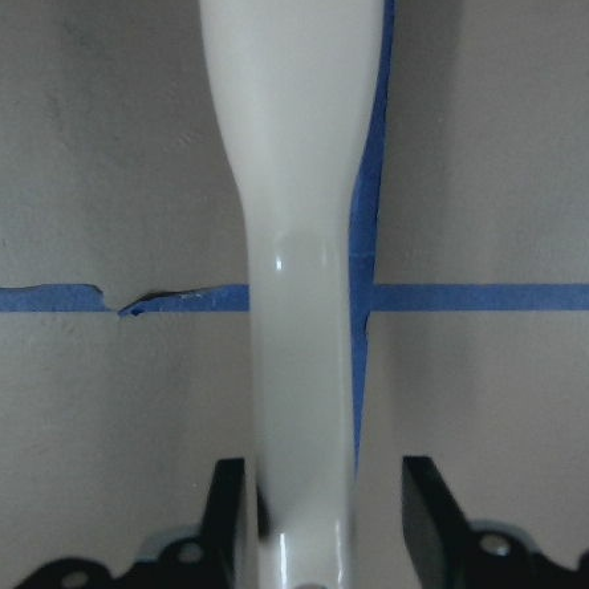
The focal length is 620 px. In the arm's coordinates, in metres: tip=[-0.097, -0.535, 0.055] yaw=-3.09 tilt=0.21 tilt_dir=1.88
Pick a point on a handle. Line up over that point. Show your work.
Handle: at (299, 297)
Spot straight below the gripper: (323, 494)
Error right in the picture ≈ -0.006 m
Error up in the picture ≈ 0.058 m
Picture right, in the arm's axes = (cos(yaw), sin(yaw)) = (cos(-3.09), sin(-3.09)) = (-0.999, -0.052)
Picture up, in the arm's axes = (-sin(yaw), cos(yaw)) = (0.052, -0.999)
Move = error right · picture right + error up · picture up = -0.006 · (-0.999, -0.052) + 0.058 · (0.052, -0.999) = (0.009, -0.058) m
Target = tip + move = (-0.097, -0.535) + (0.009, -0.058) = (-0.088, -0.593) m
Distance to move = √(0.009² + (-0.058)²) = 0.059 m
Lined up before the move (within 0.02 m)? 0.059 ≥ 0.02, so no
